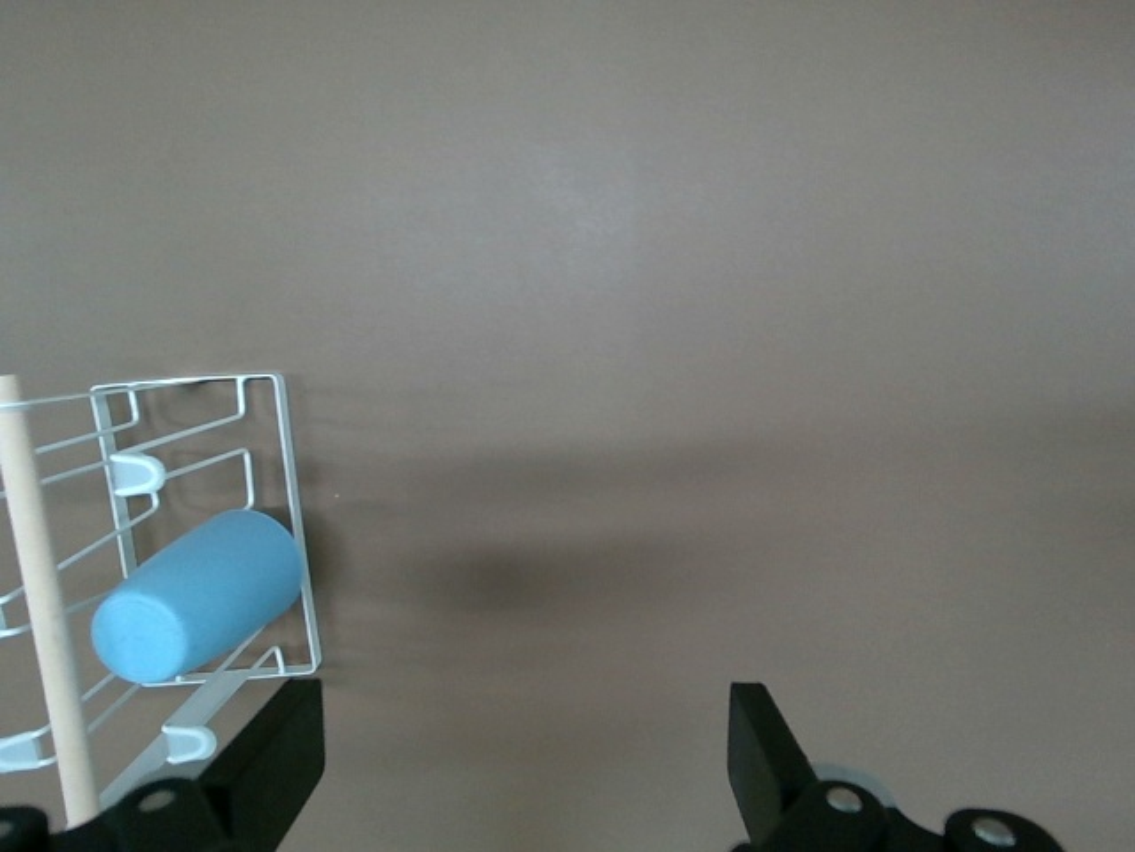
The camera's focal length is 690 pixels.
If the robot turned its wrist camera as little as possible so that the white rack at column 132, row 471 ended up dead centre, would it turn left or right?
Left.

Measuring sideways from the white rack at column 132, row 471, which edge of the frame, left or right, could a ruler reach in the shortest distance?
Left.

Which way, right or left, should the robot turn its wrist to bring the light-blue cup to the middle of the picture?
Left.

